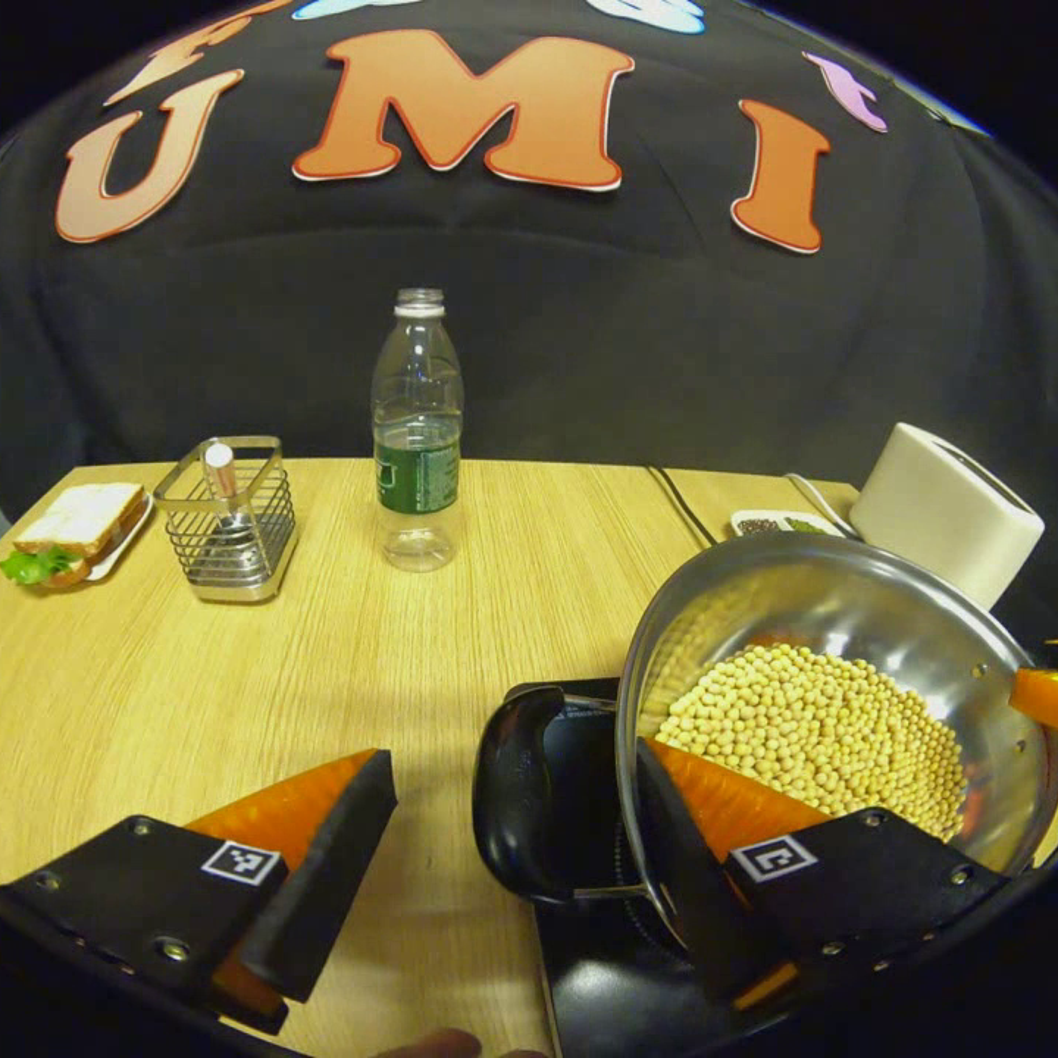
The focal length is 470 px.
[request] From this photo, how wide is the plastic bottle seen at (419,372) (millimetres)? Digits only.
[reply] 60
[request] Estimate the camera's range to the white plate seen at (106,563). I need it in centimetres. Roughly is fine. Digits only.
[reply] 31
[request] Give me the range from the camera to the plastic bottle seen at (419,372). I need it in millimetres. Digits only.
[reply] 285
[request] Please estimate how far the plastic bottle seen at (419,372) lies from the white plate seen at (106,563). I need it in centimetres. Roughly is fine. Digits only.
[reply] 33
